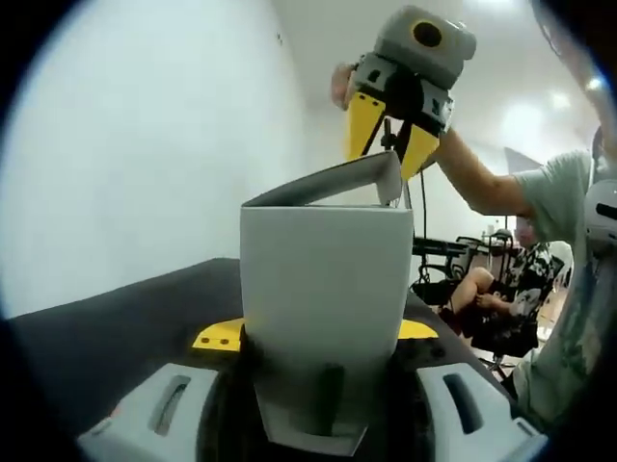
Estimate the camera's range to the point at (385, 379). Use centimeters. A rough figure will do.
7 cm.
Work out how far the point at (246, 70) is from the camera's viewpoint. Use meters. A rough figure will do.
0.77 m.
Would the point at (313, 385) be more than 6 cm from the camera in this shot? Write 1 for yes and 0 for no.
1
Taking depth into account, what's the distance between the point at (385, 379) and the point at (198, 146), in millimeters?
754 mm.
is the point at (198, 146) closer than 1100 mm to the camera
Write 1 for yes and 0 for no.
1
